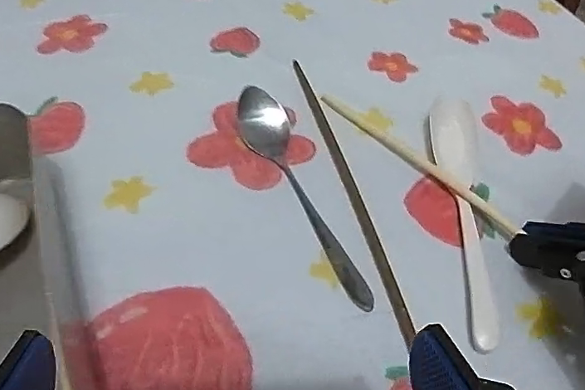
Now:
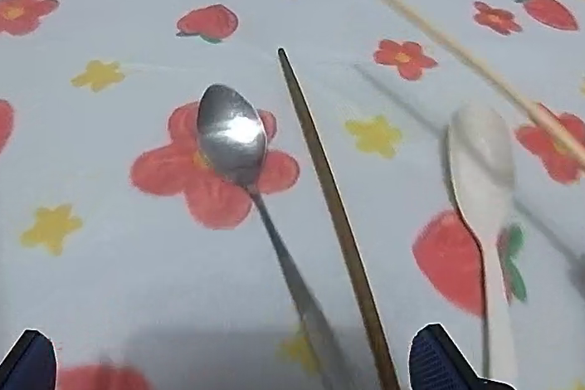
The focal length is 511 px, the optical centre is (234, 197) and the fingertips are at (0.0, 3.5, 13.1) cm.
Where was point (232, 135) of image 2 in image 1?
[264, 121]
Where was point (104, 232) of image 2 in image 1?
[170, 196]
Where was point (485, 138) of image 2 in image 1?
[458, 123]
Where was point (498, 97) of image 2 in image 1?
[468, 93]
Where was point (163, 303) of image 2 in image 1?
[220, 243]
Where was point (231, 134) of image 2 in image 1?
[263, 121]
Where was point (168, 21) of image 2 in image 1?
[202, 41]
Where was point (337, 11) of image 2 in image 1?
[337, 30]
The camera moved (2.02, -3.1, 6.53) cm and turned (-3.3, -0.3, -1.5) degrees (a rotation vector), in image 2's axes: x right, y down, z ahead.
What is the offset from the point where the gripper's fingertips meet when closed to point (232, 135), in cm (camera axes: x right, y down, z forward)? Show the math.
Same point in image 1: (264, 121)
Lens distortion: small
With the camera's turn undone = (264, 121) rotated by (3.3, 0.3, 1.5) degrees = (269, 91)
Parallax in y = 91 - 135 = -44 px
Pixels from centre = 91 - 197 = -106 px
Depth = (focal length · move down - pixels from centre · move ahead) / parallax = (511 · (-3.1) - (-106) · 6.53) / (-44) = (-1584.1 - (-692.18)) / (-44) = -891.92 / (-44) = 20.3 cm
Right of the camera = (x - centre x) · depth / focal length = (232 - 234) · 20.3 / 511 = -0.1 cm
Down from the camera = (y - centre y) · depth / focal length = (135 - 197) · 20.3 / 511 = -2.5 cm
Offset = (right, down, depth) - fingertips = (-0.1, -2.5, 20.3) - (0.0, 3.5, 13.1) = (-0.1, -6.0, 7.2) cm
Would closing now pinch that exact spot? no
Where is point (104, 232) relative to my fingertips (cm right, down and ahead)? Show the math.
Same point in image 1: (170, 196)
Lens distortion: small
With the camera's turn undone = (170, 196) rotated by (3.3, 0.3, 1.5) degrees = (173, 165)
Parallax in x = 173 - 104 = 69 px
Pixels from centre = 173 - 234 = -61 px
Depth = (focal length · move right - pixels from centre · move ahead) / parallax = (511 · 2.02 - (-61) · 6.53) / 69 = (1032.22 - (-398.33)) / 69 = 1430.55 / 69 = 20.7 cm
Right of the camera = (x - centre x) · depth / focal length = (104 - 234) · 20.7 / 511 = -5.3 cm
Down from the camera = (y - centre y) · depth / focal length = (232 - 197) · 20.7 / 511 = 1.4 cm
Offset = (right, down, depth) - fingertips = (-5.3, 1.4, 20.7) - (0.0, 3.5, 13.1) = (-5.3, -2.1, 7.6) cm
Would closing now pinch that exact spot? no
